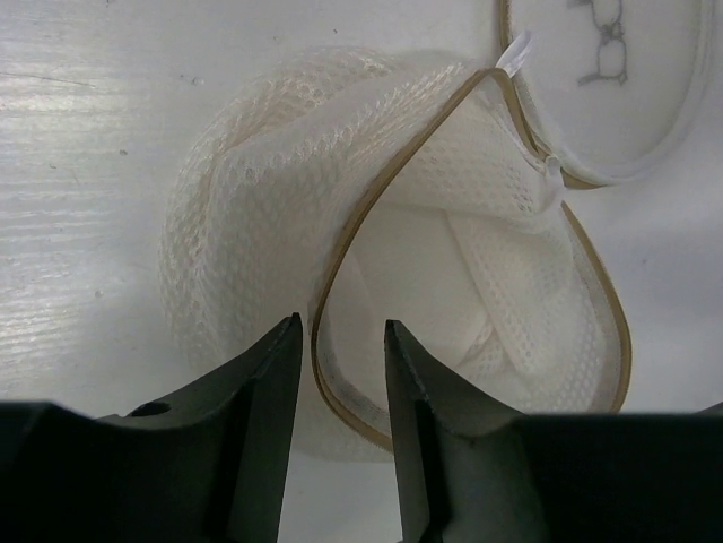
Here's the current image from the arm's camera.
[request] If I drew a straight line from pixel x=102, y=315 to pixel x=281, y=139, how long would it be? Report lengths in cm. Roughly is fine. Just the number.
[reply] 9
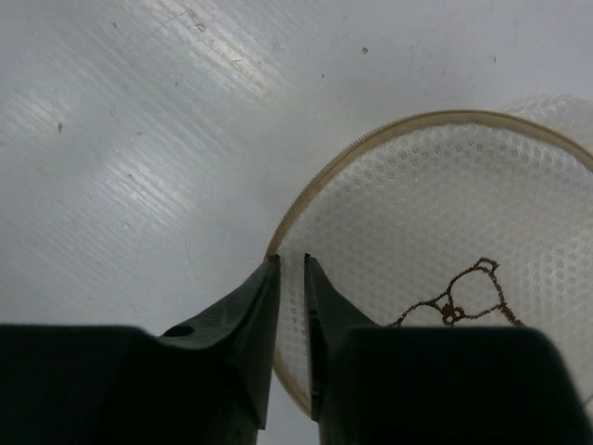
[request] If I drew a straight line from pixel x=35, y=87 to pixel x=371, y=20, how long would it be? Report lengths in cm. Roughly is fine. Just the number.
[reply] 15
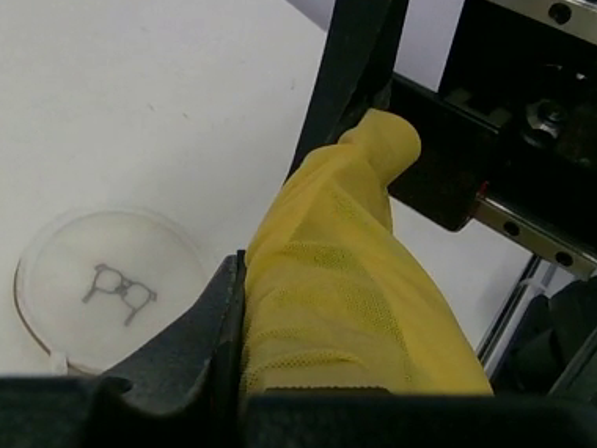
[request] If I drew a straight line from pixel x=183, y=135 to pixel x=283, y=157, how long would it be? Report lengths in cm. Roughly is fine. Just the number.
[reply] 11
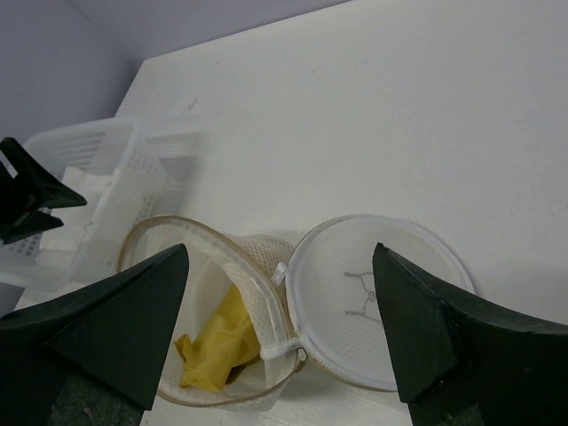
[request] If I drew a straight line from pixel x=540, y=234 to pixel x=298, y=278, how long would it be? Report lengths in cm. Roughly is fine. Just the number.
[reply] 21
